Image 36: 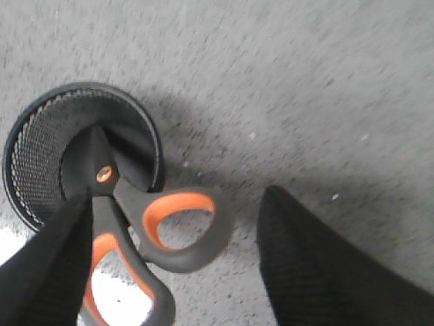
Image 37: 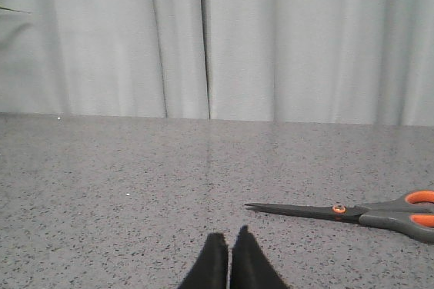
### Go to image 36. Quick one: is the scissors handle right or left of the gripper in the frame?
left

